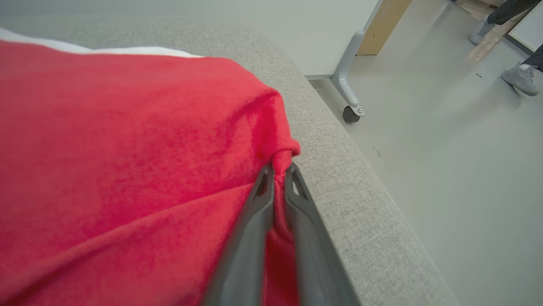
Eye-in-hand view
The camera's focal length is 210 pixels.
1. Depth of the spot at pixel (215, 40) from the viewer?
22.7cm
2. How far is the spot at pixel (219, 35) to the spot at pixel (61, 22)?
14.4cm
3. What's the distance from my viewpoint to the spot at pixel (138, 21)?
20.6cm
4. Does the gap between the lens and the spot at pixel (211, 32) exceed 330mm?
no
